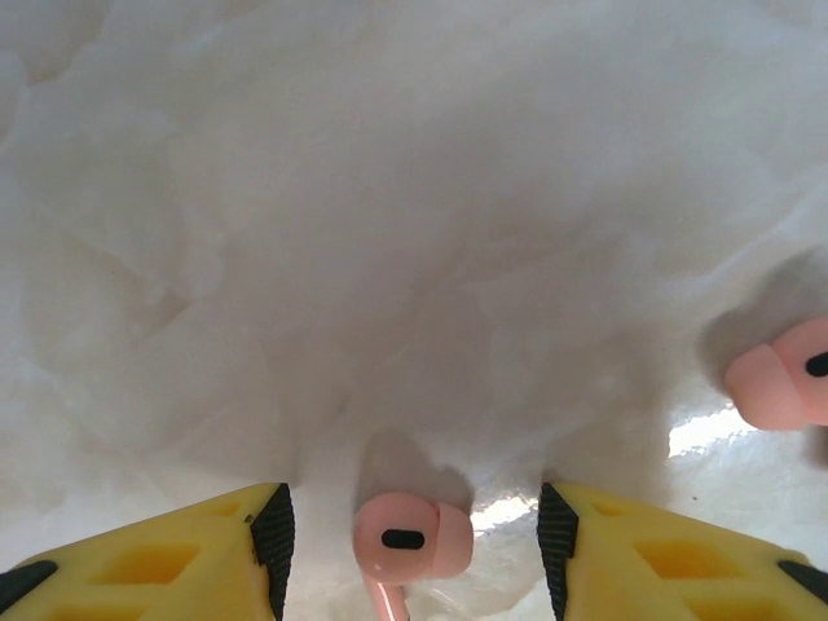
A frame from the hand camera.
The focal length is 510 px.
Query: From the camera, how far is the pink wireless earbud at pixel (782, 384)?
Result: 7.2 cm
